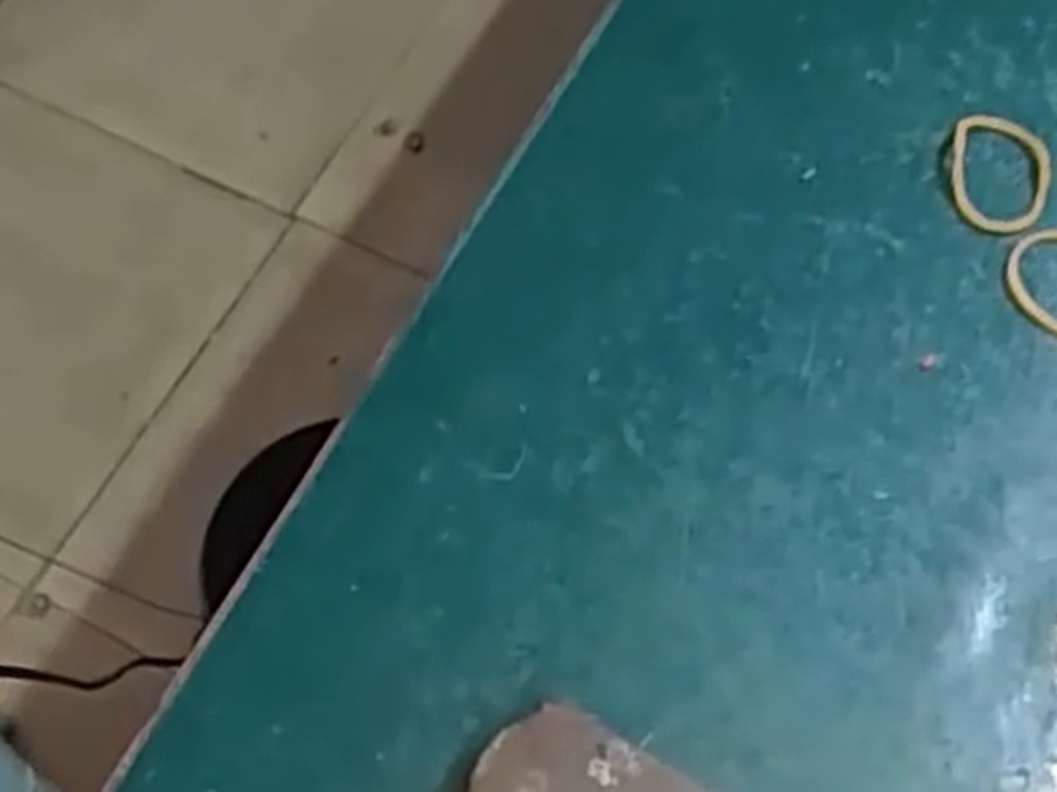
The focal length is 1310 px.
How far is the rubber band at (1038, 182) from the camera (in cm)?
32.8
